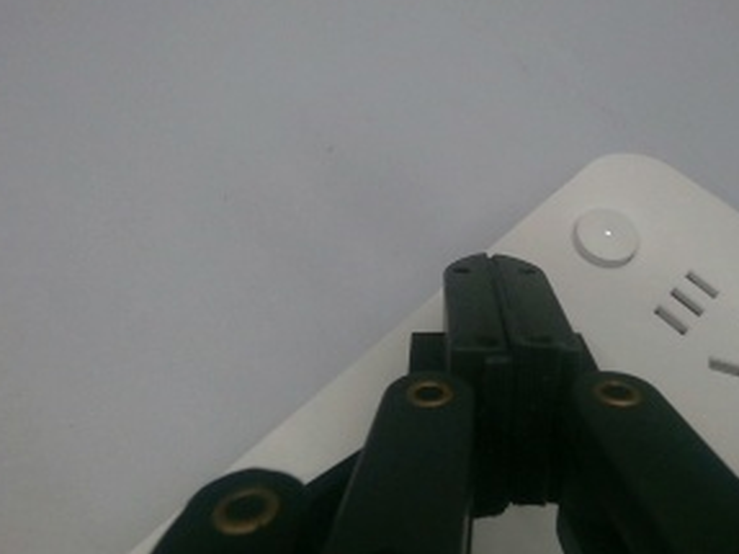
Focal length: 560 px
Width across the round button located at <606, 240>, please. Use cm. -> About 1.5 centimeters.
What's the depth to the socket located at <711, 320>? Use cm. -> About 12.0 centimeters.
